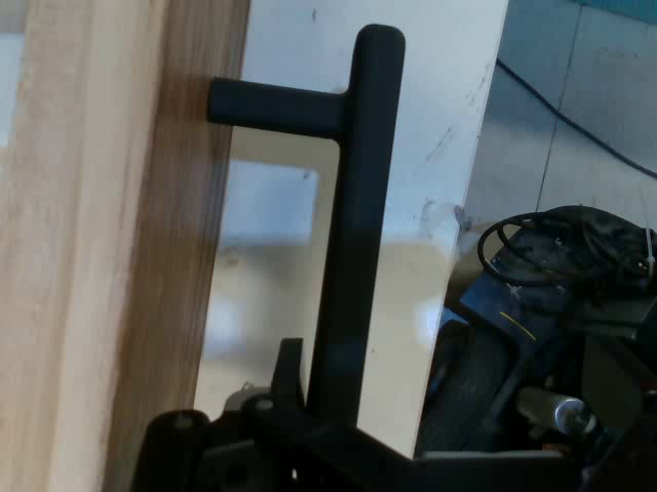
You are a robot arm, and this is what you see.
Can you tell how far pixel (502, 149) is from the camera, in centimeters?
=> 80.9 centimeters
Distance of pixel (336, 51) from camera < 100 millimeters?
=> no
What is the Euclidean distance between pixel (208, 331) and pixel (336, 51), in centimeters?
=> 12.2 centimeters
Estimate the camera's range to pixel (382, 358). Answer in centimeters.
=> 23.9 centimeters
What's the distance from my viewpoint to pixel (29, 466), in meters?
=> 0.127 meters
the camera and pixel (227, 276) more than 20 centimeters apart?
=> yes
